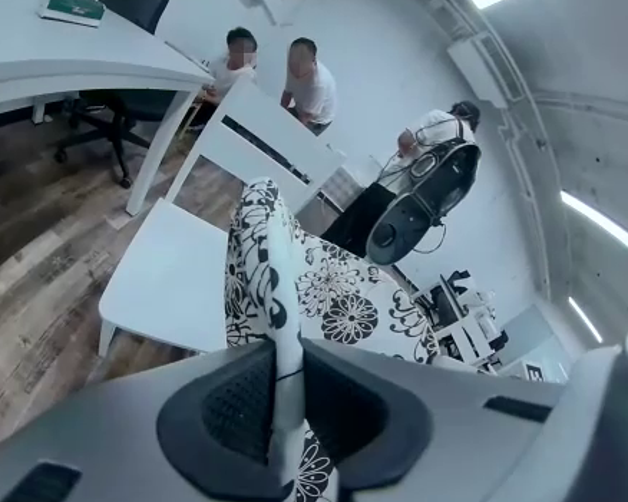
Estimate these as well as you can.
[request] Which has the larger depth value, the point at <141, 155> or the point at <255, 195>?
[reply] The point at <141, 155>.
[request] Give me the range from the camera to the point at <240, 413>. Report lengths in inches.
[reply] 2.8 inches.
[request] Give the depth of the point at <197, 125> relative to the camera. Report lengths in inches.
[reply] 57.7 inches.
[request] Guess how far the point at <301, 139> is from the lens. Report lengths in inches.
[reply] 20.7 inches.
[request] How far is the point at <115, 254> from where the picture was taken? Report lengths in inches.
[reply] 25.3 inches.
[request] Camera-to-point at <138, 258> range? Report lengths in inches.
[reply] 14.5 inches.
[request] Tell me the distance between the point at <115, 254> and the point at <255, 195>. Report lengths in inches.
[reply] 35.5 inches.
